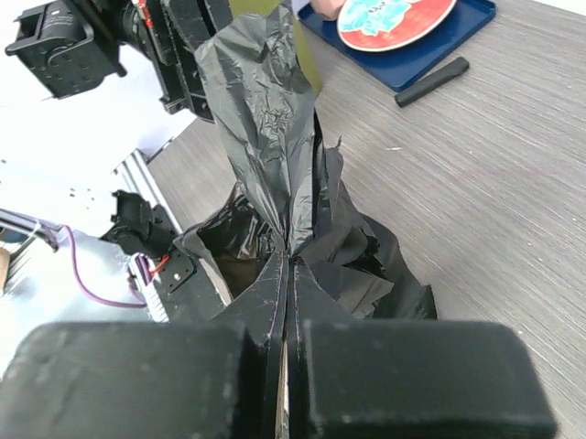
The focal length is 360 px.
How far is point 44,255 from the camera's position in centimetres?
86.2

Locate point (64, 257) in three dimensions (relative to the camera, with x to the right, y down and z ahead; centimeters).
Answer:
(-53.3, 8.9, 82.3)

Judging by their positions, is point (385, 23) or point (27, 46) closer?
point (27, 46)

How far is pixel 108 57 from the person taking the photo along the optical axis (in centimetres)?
32.4

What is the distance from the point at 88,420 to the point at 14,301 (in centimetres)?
105.0

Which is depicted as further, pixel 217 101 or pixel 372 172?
pixel 372 172

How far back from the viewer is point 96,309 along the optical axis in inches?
27.95

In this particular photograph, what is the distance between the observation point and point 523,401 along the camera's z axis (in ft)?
0.097

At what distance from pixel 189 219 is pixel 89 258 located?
0.901 feet

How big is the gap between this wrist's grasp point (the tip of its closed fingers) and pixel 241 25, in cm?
9.5

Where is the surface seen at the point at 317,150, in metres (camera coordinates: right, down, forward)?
(0.009, -0.027, 0.140)

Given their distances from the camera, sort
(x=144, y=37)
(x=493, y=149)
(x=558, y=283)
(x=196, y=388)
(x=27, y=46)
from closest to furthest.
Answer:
(x=196, y=388)
(x=144, y=37)
(x=27, y=46)
(x=558, y=283)
(x=493, y=149)

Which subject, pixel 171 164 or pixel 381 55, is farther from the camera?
pixel 171 164

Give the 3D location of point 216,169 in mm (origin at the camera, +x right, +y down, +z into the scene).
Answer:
(-157, -100, 725)

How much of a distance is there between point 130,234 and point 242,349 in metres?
0.601

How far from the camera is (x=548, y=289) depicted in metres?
0.410

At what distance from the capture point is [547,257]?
0.423m

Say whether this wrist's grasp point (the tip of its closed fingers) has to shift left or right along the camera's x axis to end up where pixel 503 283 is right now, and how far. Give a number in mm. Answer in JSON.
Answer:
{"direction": "right", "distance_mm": 256}

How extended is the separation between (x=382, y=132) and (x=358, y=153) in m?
0.052

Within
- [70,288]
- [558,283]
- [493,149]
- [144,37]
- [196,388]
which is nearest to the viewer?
[196,388]

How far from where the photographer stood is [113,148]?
0.846 metres

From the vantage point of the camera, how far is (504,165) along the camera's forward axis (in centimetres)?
48.6

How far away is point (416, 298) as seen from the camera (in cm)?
45.8

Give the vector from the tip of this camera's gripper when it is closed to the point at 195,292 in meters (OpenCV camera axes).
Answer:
(-0.169, 0.109, 0.473)

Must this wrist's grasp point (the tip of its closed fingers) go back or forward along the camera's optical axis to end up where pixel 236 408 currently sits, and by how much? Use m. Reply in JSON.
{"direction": "back", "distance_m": 0.112}

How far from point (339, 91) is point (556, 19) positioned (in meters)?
0.345
